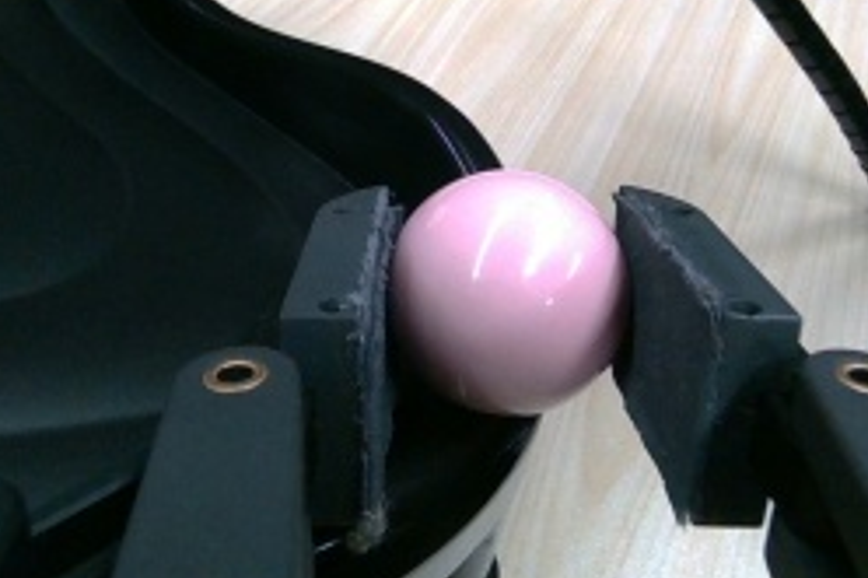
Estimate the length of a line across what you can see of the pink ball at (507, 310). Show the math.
True span ≈ 2.9 cm
Edge pixels: (507, 173), (507, 411)
Span in pixels = 411 − 173 = 238 px
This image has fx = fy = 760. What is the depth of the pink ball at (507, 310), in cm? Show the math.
Depth = focal length × true span ÷ span in pixels = 760 × 2.9 ÷ 238 = 9.3 cm
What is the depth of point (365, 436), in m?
0.074
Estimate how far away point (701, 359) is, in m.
0.075
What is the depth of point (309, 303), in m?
0.074
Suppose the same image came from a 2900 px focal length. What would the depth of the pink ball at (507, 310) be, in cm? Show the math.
Depth = focal length × true span ÷ span in pixels = 2900 × 2.9 ÷ 238 = 35.3 cm
